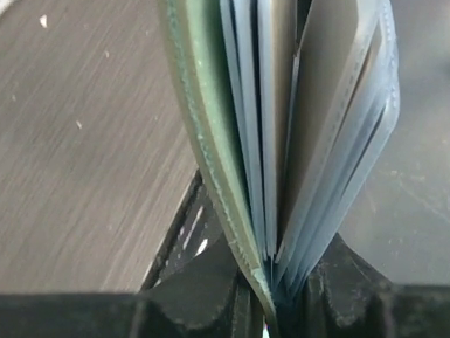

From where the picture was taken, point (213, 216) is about 0.497 m away.
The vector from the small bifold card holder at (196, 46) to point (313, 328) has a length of 0.047 m.
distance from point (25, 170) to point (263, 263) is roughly 0.407 m
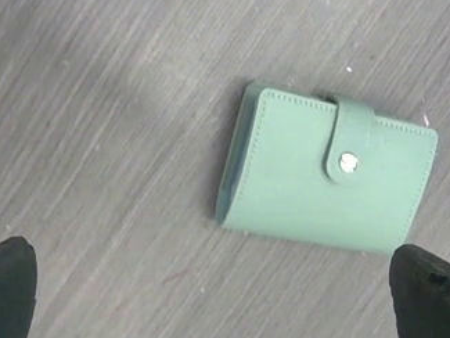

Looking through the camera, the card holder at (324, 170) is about 0.300 m away.
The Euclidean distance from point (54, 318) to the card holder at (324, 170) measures 0.157 m.
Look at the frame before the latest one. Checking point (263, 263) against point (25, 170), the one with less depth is point (263, 263).
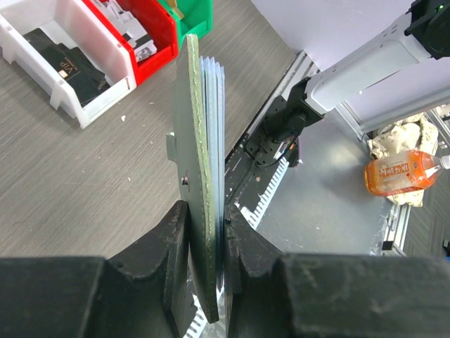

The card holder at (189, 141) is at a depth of 0.119 m.
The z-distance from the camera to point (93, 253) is 0.431 m.
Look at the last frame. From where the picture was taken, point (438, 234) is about 3.071 m away.
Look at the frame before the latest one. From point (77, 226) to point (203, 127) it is 0.081 m.
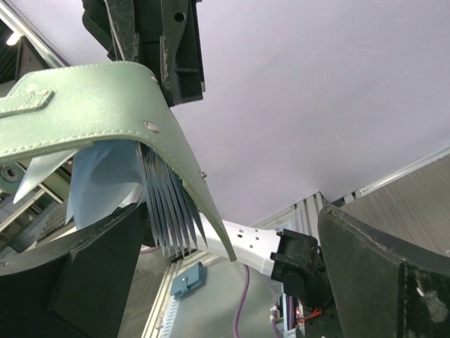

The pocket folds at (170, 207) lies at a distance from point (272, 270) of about 0.392 m.
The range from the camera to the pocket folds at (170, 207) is 0.142 m.
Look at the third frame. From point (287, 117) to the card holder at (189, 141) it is 0.520 m.
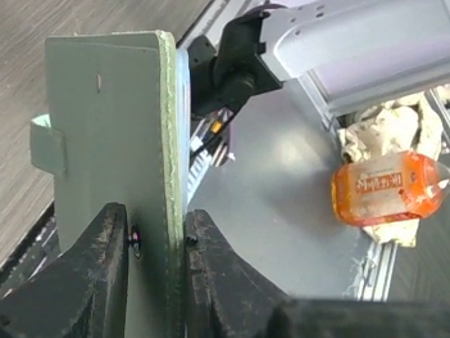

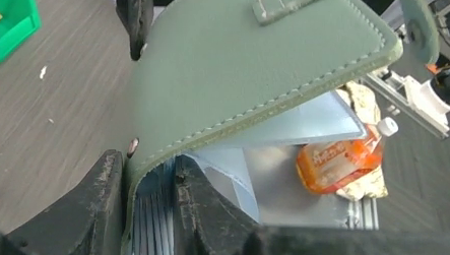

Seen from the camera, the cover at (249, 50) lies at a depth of 0.129 m.
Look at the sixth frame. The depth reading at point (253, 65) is 0.124 m.
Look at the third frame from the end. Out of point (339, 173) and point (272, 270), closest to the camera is point (272, 270).
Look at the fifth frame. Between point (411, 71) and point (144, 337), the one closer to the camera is point (144, 337).
